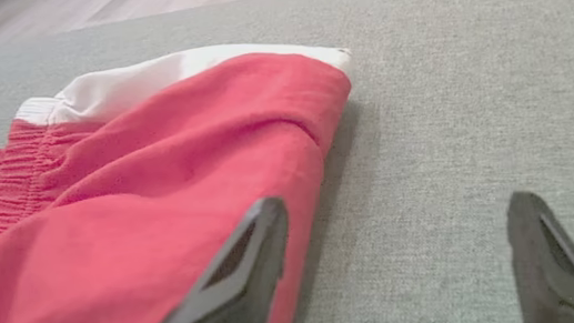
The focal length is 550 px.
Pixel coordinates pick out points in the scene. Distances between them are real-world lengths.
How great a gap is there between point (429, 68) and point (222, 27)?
0.173 metres

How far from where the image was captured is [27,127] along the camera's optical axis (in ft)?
0.752

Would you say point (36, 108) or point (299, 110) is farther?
point (36, 108)

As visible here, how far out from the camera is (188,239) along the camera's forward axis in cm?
16.7

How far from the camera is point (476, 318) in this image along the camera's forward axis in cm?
14.9

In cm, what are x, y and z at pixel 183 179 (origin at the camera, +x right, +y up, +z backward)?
(-3.5, -0.6, -19.9)

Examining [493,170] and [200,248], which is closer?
[200,248]

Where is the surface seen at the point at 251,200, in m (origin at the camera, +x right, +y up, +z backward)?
(-0.010, -0.012, -0.173)

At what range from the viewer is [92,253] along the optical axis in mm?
175

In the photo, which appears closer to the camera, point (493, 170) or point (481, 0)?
point (493, 170)

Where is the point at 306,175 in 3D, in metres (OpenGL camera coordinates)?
(0.007, -0.005, -0.184)

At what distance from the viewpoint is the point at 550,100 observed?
0.677 ft

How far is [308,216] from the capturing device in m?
0.180

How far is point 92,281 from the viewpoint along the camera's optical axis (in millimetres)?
164

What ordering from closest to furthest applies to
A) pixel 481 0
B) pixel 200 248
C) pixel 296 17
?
pixel 200 248 < pixel 481 0 < pixel 296 17

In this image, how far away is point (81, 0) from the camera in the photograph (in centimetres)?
208.5

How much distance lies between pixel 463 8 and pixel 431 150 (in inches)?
5.05

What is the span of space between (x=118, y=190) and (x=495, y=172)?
0.134 meters

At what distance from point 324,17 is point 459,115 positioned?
15.1 cm

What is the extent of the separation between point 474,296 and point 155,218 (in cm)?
10.1

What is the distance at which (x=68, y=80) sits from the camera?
0.378 m

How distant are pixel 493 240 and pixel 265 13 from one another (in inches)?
10.27

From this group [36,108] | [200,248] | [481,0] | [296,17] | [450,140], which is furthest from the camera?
[296,17]
